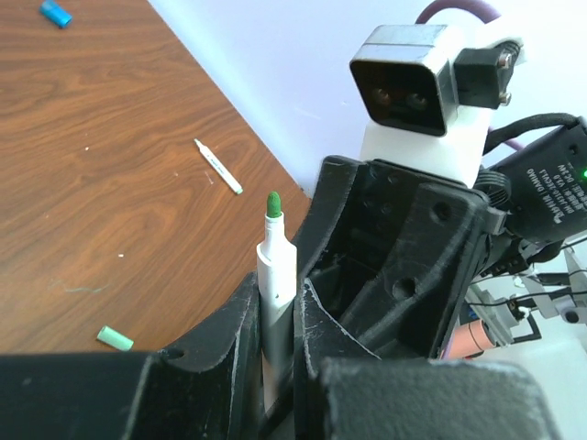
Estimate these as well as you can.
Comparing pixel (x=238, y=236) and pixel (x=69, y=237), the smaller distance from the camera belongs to pixel (x=69, y=237).
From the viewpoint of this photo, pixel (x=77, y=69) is 47 cm away.
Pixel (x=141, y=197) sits 44 cm from the camera.
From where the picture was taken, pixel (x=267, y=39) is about 71 cm away.
